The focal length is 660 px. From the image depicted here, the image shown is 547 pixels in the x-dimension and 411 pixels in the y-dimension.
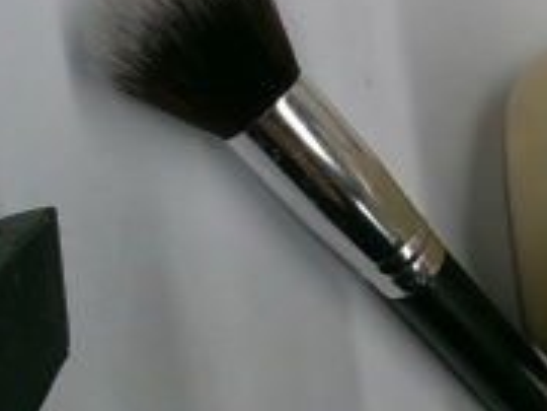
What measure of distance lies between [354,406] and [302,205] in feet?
0.16

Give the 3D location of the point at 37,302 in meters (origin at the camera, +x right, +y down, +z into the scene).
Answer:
(-0.031, 0.013, 0.085)

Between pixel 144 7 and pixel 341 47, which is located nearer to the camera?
pixel 144 7

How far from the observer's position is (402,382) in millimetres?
153

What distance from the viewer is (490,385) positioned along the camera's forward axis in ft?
0.49

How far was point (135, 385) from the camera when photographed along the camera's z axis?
0.424 ft

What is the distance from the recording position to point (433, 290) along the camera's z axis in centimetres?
13.8

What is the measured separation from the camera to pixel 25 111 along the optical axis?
0.12m

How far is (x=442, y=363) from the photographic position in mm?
157

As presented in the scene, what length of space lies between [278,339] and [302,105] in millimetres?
50

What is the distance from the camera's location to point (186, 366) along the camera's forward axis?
133 mm

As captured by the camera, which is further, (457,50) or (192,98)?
(457,50)

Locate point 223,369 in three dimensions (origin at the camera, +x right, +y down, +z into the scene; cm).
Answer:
(-1.0, 3.4, 13.6)

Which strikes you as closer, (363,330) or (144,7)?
(144,7)

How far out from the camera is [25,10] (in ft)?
0.40

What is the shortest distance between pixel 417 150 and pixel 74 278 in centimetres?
8.2

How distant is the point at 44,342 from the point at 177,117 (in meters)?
0.05
